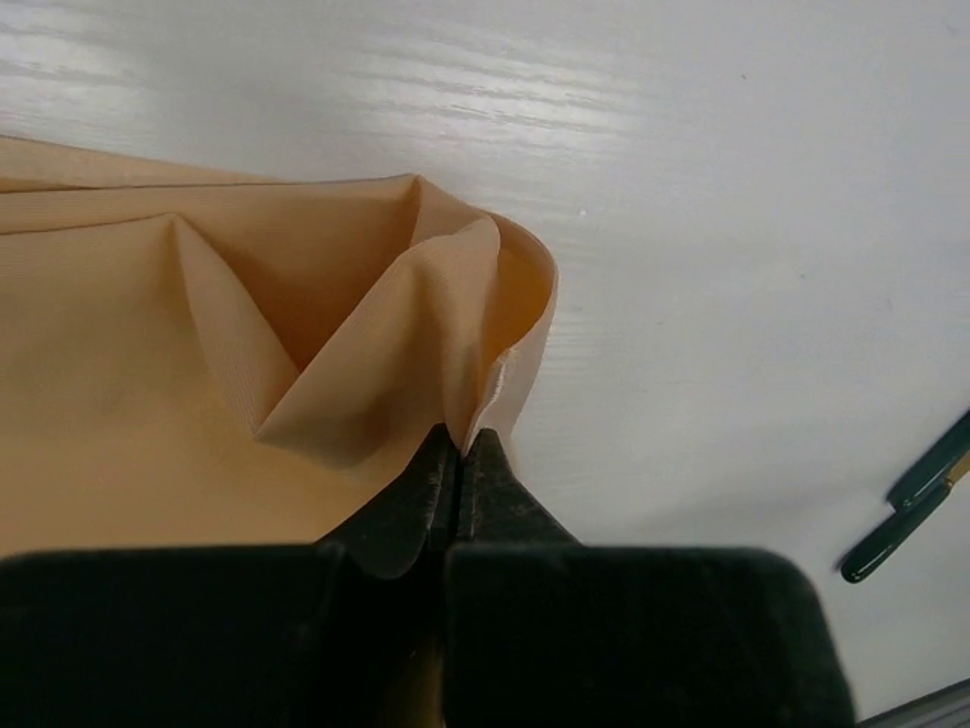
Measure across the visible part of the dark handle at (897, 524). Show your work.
True size ~ 7.3 cm
Edges: (844, 578), (934, 488)
Apparent size = sqrt((934 - 844)**2 + (578 - 488)**2) = 127 px
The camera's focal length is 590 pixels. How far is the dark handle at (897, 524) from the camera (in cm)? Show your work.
Depth = focal length * true size / apparent size = 590 * 7.3 / 127 = 33.9 cm
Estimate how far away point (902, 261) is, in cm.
25.5
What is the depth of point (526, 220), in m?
0.179
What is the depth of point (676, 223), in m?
0.201
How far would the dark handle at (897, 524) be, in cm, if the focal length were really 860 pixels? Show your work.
Depth = focal length * true size / apparent size = 860 * 7.3 / 127 = 49.4 cm
